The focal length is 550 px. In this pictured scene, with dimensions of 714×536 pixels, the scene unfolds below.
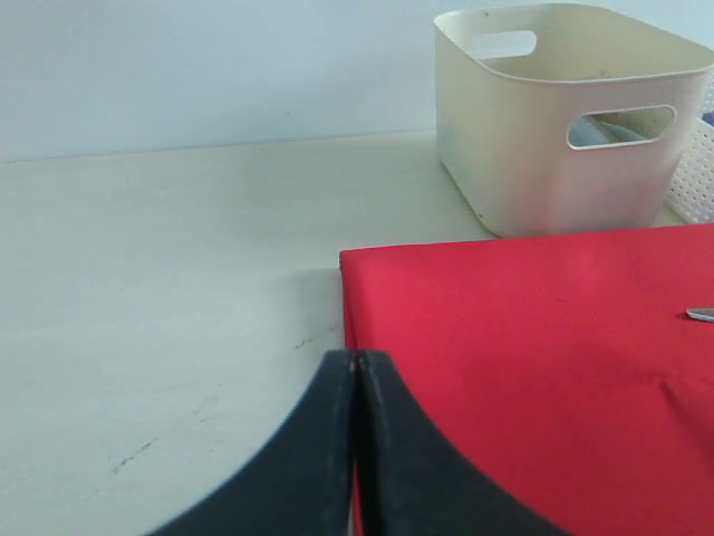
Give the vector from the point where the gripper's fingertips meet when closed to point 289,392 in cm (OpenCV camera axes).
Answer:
(-4.3, 6.2, 22.6)

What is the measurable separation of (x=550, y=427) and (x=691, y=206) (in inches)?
11.12

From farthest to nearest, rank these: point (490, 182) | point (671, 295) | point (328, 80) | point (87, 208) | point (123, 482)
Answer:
1. point (328, 80)
2. point (87, 208)
3. point (490, 182)
4. point (671, 295)
5. point (123, 482)

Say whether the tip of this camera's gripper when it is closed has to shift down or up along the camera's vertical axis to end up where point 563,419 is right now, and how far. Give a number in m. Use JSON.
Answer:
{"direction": "down", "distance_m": 0.067}

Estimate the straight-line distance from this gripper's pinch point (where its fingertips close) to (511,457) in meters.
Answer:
0.21

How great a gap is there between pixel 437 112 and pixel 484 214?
0.15 meters

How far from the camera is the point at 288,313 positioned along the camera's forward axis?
1.336 feet

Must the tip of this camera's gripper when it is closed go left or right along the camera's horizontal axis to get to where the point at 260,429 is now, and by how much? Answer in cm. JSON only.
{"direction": "left", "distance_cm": 5.7}

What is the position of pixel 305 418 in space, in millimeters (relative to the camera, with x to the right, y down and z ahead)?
(-8, 27, 86)

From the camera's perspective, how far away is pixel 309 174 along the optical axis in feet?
1.95

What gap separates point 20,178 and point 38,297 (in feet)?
0.80

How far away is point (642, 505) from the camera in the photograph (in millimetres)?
271

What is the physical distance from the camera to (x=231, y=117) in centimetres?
64.9

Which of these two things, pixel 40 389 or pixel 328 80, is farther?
pixel 328 80

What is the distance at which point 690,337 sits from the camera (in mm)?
360

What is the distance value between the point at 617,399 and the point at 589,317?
6.5cm

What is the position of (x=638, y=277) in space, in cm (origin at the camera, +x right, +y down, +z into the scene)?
(20.7, 2.5, 40.5)

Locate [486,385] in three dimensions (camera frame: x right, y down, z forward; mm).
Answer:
(79, 85, 329)

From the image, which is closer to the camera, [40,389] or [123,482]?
[123,482]

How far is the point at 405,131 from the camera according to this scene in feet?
2.22

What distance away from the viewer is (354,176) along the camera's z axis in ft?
1.92

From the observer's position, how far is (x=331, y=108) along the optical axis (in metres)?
0.65

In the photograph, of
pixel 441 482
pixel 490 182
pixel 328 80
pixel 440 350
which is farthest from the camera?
pixel 328 80

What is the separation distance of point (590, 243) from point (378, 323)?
18.7 centimetres

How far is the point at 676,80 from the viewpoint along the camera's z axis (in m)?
0.38

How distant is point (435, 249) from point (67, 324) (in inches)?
11.12
